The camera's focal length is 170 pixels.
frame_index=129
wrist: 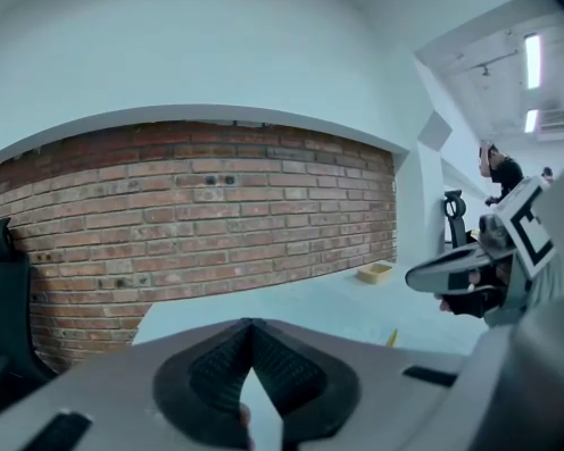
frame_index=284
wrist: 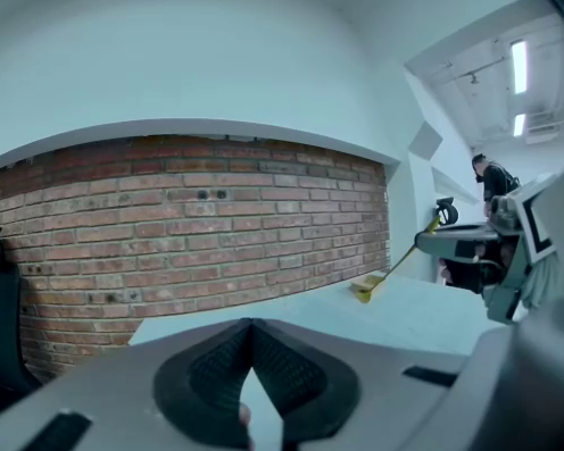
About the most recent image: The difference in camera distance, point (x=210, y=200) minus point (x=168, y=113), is 18.2 cm.
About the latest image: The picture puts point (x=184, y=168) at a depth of 55.0 cm.
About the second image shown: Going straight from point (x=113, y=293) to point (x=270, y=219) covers 66.8 cm.
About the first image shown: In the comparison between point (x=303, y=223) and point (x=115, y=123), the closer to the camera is point (x=115, y=123).
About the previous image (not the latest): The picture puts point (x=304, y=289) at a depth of 66.0 cm.
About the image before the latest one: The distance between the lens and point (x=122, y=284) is 44.1 cm.
